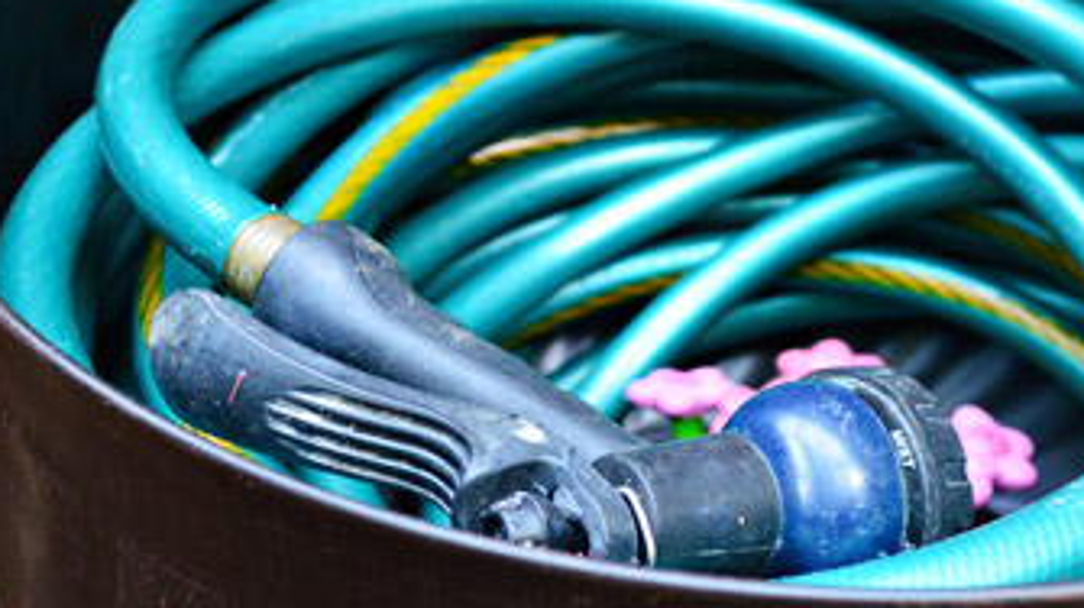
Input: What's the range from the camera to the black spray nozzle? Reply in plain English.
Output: Approximately 58.4 cm.
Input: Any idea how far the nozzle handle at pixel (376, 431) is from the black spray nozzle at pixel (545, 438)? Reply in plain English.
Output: Somewhere around 3.7 cm.
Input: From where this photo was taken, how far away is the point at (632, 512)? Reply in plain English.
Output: About 58.6 cm from the camera.
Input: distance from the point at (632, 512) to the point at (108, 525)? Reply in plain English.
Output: Straight line: 11.8 cm.
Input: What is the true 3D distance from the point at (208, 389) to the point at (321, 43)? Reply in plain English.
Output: Roughly 19.7 cm in a straight line.
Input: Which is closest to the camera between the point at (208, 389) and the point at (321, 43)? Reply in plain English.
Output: The closer one is the point at (208, 389).
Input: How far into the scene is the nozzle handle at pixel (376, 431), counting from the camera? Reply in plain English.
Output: The camera is 58.9 cm from the nozzle handle at pixel (376, 431).
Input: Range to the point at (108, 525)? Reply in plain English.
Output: Around 60.0 cm.
